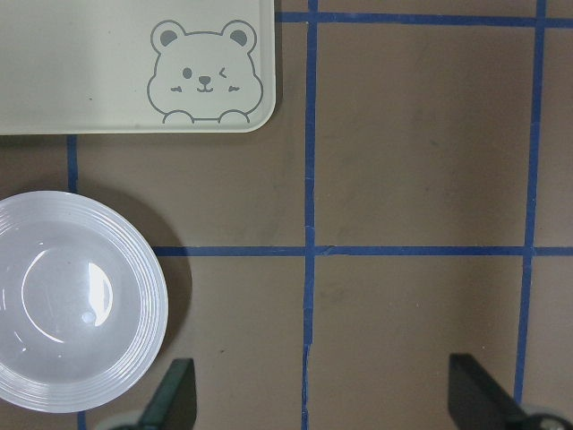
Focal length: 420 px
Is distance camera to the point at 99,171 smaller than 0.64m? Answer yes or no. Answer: yes
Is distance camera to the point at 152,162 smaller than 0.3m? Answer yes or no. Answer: no
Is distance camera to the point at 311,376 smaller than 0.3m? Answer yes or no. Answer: no
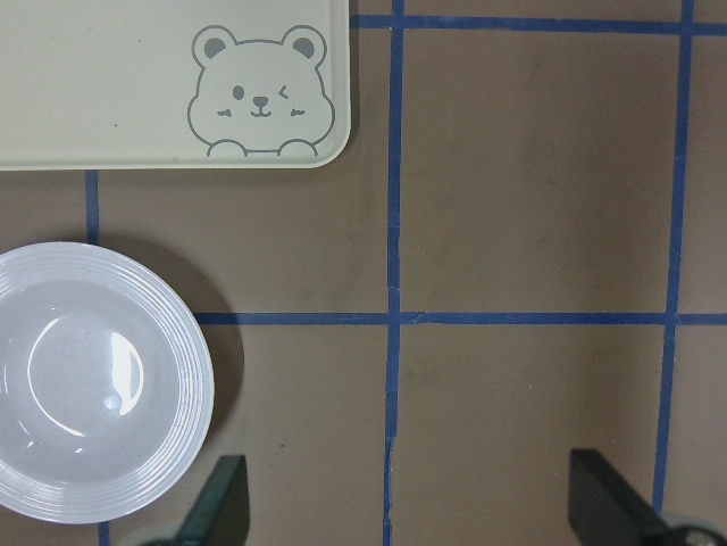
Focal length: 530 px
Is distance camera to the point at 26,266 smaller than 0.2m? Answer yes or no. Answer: no
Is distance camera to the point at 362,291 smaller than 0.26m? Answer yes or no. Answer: no
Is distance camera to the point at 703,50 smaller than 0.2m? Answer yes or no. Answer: no
